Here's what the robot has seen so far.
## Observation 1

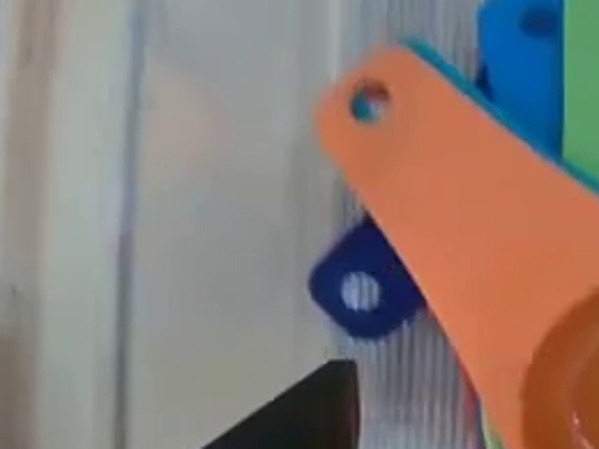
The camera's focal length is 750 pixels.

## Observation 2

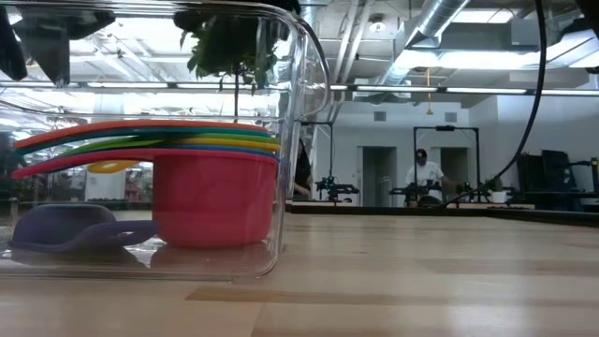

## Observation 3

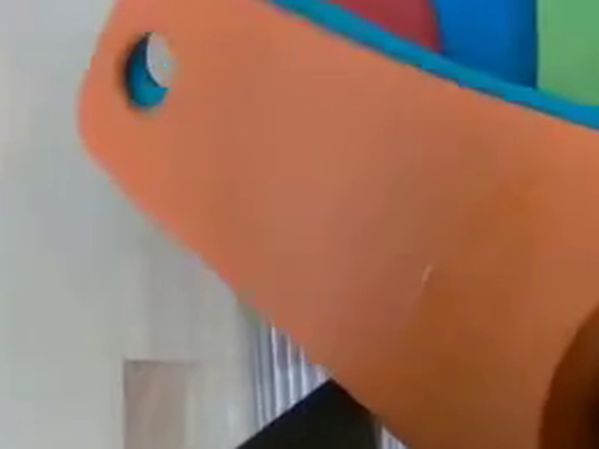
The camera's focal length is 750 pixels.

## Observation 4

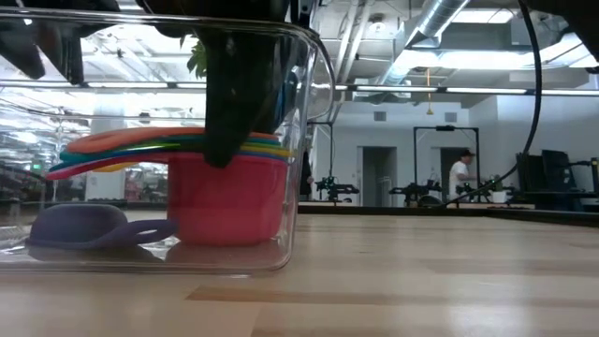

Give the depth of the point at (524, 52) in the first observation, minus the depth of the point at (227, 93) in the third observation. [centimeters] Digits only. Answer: 6.3
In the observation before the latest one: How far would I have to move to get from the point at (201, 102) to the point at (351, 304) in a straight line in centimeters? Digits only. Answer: 3.1
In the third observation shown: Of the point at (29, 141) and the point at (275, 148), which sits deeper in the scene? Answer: point at (29, 141)
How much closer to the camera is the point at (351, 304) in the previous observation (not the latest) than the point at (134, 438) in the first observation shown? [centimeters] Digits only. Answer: 15.1
